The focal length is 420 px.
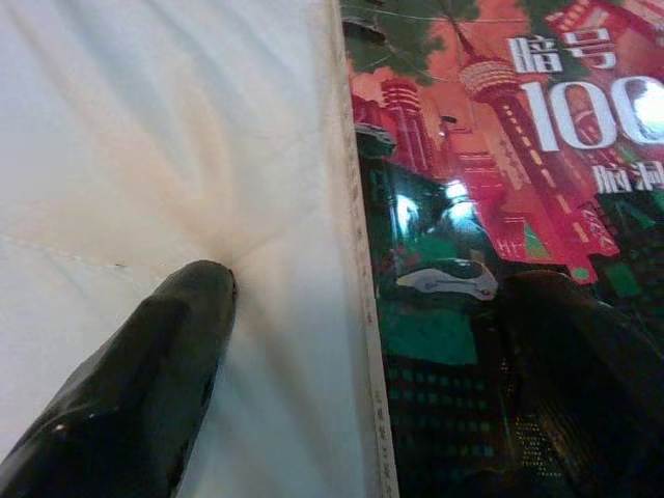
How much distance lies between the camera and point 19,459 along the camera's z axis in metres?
0.055

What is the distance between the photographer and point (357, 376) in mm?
92

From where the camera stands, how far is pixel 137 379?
6.0 centimetres

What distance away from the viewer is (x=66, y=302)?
9.8 cm

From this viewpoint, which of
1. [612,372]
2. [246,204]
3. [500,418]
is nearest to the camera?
[612,372]

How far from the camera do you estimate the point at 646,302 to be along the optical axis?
101mm

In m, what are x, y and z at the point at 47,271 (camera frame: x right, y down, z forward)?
(-0.069, 0.005, 0.101)

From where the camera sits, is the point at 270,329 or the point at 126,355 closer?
the point at 126,355

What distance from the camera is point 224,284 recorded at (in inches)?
3.75

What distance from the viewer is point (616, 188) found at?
0.113 metres

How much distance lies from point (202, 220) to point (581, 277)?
9.5 cm

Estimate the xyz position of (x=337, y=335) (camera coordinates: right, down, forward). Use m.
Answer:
(0.000, 0.019, 0.096)

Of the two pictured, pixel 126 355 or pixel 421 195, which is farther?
pixel 421 195

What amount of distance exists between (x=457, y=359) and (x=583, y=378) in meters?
0.031

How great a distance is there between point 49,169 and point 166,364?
77mm

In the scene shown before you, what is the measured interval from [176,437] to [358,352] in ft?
0.135

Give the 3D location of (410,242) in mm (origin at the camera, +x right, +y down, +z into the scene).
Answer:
(18, -2, 103)

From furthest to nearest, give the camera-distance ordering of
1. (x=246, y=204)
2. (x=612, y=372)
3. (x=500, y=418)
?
(x=246, y=204), (x=500, y=418), (x=612, y=372)

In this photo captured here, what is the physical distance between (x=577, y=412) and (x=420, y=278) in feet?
0.140

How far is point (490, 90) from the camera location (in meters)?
0.122

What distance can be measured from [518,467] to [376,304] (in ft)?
0.144

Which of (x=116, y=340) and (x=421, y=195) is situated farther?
(x=421, y=195)

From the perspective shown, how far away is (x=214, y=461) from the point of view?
85 millimetres
